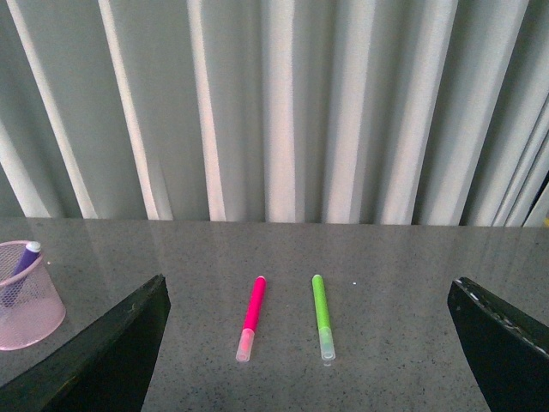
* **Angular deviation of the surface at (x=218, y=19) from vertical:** 3°
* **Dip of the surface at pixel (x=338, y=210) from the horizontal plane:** 86°
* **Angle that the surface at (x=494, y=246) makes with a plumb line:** 90°
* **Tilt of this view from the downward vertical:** 63°
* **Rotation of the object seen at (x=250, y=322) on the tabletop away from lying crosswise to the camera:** 83°
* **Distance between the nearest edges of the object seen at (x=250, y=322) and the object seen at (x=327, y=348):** 0.068 metres
